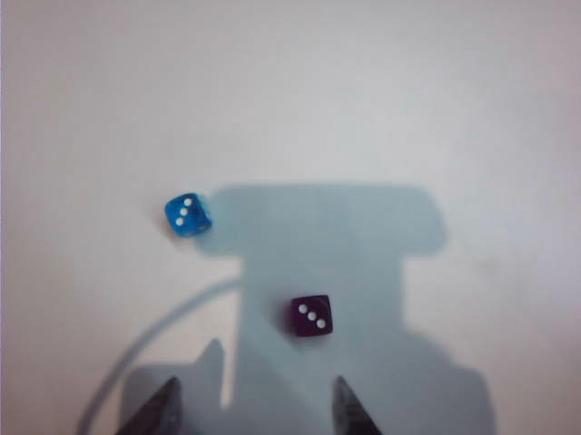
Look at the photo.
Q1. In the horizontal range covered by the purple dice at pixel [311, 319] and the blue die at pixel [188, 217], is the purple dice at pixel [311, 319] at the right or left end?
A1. Right.

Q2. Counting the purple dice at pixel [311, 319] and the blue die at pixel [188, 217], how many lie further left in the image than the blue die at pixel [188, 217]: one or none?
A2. None.

